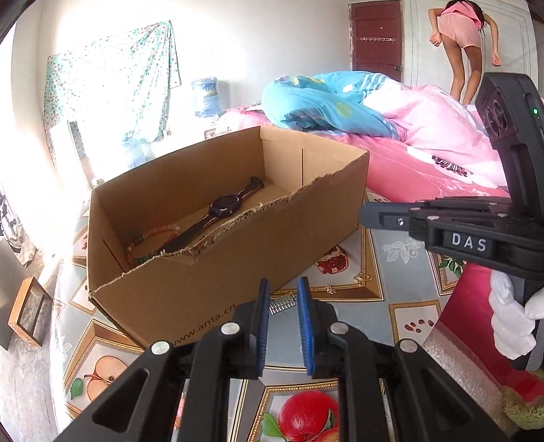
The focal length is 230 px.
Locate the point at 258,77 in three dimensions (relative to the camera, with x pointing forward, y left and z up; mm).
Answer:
(1992, 149, 1485)

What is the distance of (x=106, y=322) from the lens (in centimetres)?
19.3

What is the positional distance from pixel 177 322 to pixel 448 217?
0.198 meters

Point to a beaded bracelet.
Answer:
[152,238]

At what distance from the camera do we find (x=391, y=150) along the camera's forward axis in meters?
0.475

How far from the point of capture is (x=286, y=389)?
0.478 feet

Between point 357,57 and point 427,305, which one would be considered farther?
point 357,57

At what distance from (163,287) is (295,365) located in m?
0.125

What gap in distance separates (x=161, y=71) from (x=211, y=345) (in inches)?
86.46

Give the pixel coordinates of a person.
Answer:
(460, 33)

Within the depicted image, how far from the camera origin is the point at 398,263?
240 mm

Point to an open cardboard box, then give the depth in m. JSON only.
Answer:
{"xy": [243, 256], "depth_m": 0.170}

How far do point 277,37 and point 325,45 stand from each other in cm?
69.8

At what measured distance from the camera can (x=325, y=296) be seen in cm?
22.0

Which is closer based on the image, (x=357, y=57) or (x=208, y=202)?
(x=208, y=202)

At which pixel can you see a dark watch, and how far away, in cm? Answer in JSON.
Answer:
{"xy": [225, 205], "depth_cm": 34.0}

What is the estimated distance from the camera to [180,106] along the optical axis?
1.774m

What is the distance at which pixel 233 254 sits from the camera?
0.530 ft

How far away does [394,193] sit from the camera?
346 mm

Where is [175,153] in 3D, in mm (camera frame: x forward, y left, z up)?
(301, 142, 101)

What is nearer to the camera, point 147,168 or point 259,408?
point 259,408
